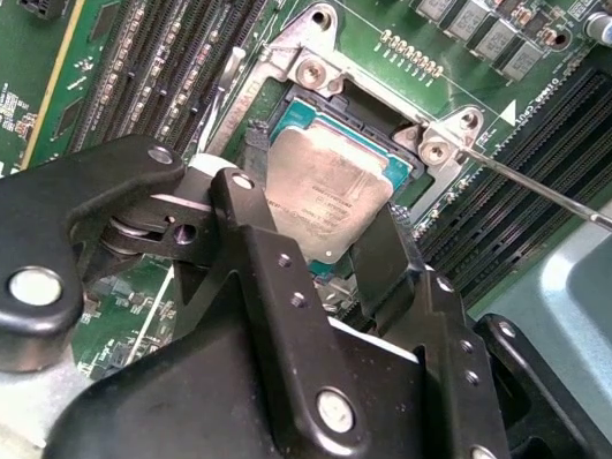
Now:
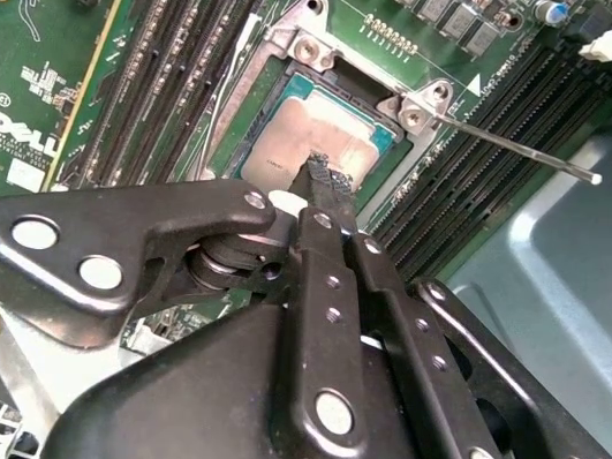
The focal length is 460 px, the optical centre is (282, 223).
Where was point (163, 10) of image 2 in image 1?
[139, 25]
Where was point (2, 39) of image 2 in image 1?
out of view
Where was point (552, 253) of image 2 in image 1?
[594, 307]
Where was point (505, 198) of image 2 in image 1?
[539, 240]
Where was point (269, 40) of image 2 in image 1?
[266, 61]
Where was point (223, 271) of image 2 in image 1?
moved
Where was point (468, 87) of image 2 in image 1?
[501, 115]
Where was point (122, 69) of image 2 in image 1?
[93, 93]
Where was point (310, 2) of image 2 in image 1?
[316, 16]
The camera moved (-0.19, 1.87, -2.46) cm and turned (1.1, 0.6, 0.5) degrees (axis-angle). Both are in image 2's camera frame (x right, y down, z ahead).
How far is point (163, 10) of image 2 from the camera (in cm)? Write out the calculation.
Match in image 1: (139, 25)
Lens distortion: small
With the camera's turn undone = (139, 25) rotated by (-1.1, -0.6, -0.5) degrees = (133, 36)
Parallax in x = 133 - 163 = -30 px
Pixels from centre = 133 - 282 = -149 px
Depth = (focal length × move right - pixels from centre × move ahead) / parallax = (460 × (-0.19) - (-149) × (-2.46)) / (-30) = (-87.4 - 366.54) / (-30) = -453.94 / (-30) = 15.1 cm
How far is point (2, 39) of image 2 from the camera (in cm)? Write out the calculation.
Match in image 1: out of view, so can't triangulate
Depth ≈ 15.9 cm
